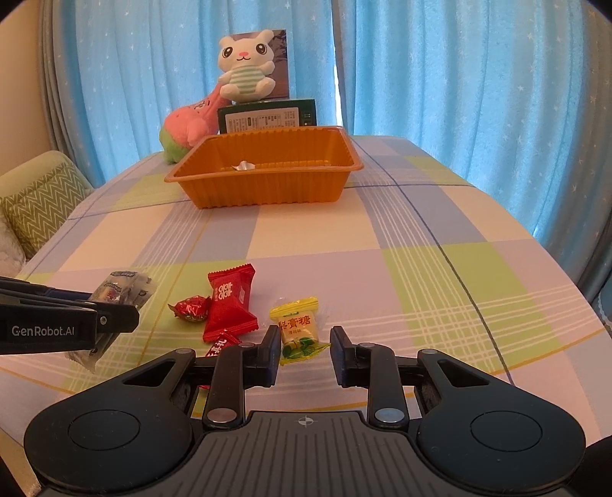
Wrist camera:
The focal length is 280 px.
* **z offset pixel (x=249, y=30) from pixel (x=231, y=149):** 6.6 inches
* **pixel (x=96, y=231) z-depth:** 15.3 inches
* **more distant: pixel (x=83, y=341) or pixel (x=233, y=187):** pixel (x=233, y=187)
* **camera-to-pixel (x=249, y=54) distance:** 18.9 inches
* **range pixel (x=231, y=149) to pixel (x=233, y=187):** 7.3 inches
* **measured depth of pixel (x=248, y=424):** 2.1 inches
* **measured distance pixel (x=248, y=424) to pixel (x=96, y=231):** 19.2 inches
